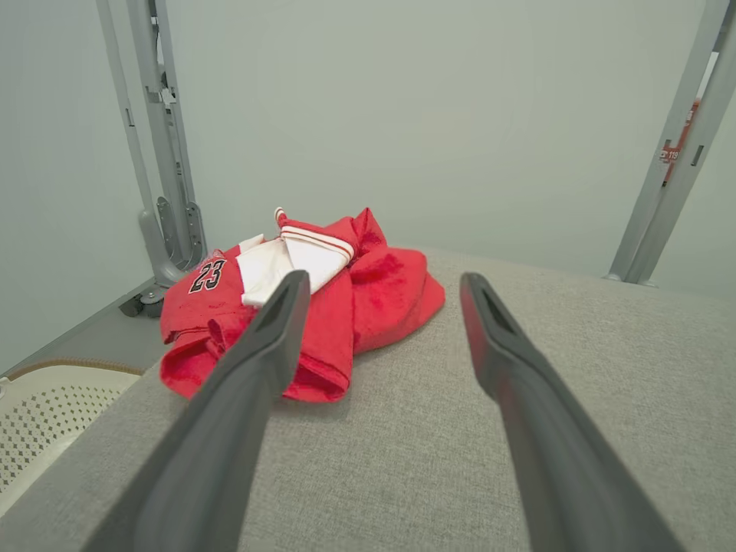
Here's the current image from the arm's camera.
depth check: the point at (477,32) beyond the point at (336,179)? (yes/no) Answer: No.
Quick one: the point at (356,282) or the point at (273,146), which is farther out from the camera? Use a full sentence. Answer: Of the point at (273,146) and the point at (356,282), the one sitting further away is the point at (273,146).
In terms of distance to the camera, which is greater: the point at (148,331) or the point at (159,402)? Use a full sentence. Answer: Checking the point at (148,331) against the point at (159,402), the farther from the camera turns out to be the point at (148,331).
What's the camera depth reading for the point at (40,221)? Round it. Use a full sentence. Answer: The point at (40,221) appears at a camera distance of 0.64 m.
